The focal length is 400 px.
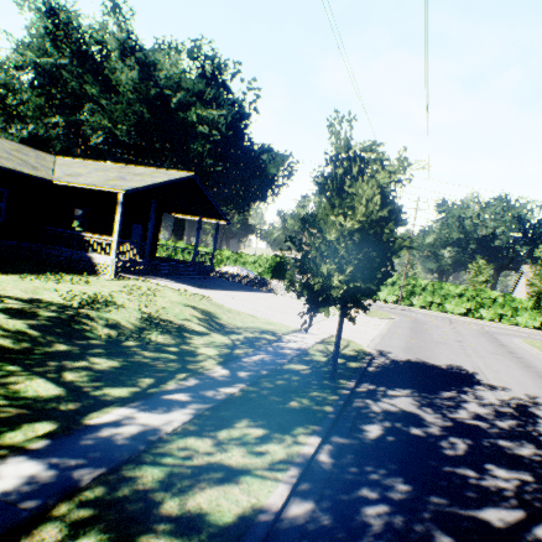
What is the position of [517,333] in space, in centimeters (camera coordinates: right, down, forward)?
(2173, 552, 3228)

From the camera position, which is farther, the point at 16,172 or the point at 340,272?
the point at 16,172

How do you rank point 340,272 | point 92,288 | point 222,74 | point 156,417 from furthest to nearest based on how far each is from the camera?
point 222,74, point 92,288, point 340,272, point 156,417

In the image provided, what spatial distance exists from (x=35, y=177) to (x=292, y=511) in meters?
21.4

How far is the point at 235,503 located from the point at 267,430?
2110 mm

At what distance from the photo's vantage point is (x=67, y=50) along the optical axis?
6827 cm

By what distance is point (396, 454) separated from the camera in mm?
6483

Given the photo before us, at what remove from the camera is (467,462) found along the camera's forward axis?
6476 mm

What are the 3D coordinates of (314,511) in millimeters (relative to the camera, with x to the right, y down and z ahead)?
(558, 2993, 4709)

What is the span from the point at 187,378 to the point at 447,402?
260 inches

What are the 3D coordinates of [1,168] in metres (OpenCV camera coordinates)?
(-11.94, -4.49, 19.63)

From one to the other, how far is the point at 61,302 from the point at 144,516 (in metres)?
9.83

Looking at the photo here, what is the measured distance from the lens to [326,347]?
46.7 feet

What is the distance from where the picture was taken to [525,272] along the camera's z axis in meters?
50.7

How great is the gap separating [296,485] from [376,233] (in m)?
5.95

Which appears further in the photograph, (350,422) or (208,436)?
(350,422)

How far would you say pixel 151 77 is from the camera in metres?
69.4

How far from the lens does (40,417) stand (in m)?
6.37

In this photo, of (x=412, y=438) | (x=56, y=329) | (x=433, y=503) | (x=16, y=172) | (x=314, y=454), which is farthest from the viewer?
(x=16, y=172)

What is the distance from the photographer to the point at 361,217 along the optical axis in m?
9.11

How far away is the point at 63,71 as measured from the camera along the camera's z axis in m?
67.3

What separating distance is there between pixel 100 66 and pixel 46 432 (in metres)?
74.0

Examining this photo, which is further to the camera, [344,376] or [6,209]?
[6,209]
